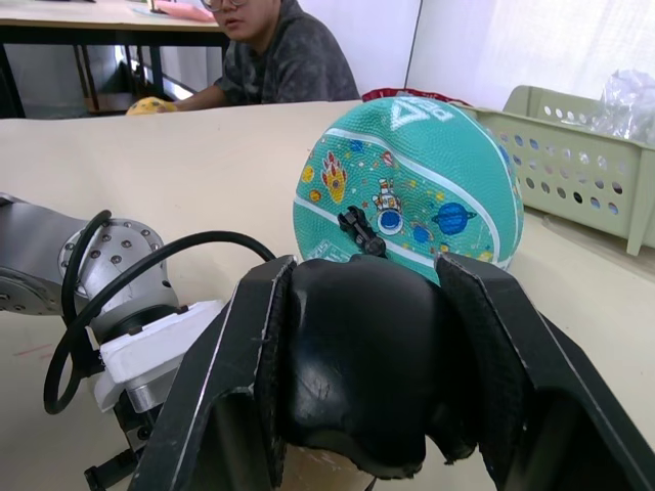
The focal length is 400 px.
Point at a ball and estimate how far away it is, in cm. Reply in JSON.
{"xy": [431, 178], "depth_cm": 25.2}
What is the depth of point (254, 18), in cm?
100.9
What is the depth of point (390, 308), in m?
0.074
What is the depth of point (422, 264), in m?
0.260
